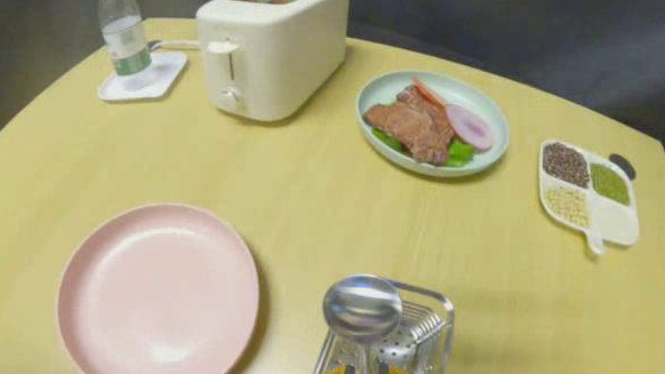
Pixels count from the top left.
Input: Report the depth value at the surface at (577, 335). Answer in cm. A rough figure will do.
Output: 30
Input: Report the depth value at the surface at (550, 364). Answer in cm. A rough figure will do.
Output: 28
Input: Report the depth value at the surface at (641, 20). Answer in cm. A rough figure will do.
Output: 43
